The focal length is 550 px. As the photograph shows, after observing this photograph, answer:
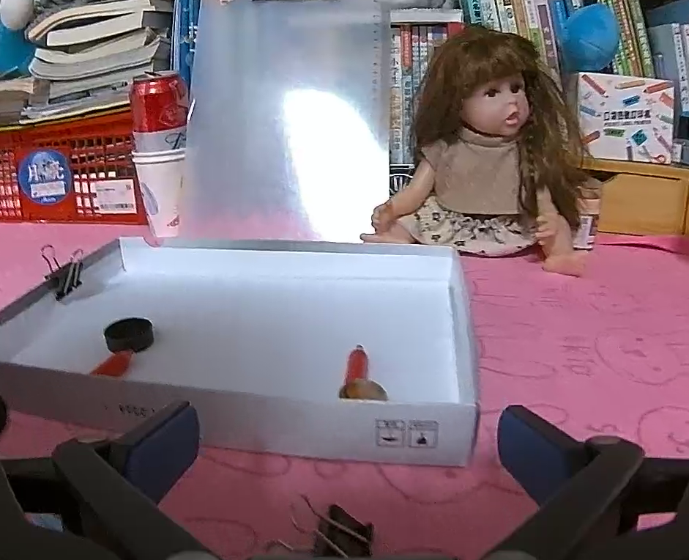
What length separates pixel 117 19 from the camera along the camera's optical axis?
22.29 inches

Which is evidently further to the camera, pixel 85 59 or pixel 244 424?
pixel 85 59

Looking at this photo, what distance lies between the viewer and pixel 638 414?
0.269 meters

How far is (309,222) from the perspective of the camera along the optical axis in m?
0.567

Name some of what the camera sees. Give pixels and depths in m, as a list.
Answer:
- binder clip (342,533): 0.189 m

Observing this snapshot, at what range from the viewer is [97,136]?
0.630 meters

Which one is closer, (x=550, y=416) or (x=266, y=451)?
(x=266, y=451)

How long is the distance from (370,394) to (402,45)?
44.7 cm

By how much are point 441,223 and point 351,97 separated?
0.553 feet

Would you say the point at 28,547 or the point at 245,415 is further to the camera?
the point at 245,415

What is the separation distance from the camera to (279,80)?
573 mm

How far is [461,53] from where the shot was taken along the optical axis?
18.36 inches

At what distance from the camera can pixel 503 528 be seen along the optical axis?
0.203m

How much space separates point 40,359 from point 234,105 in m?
0.362

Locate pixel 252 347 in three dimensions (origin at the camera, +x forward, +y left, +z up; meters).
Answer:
(0.345, 0.059, -0.043)

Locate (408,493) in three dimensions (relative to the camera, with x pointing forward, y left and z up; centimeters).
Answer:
(22.4, -2.8, -9.3)

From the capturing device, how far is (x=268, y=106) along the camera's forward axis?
0.573m

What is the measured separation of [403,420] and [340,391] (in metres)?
0.056
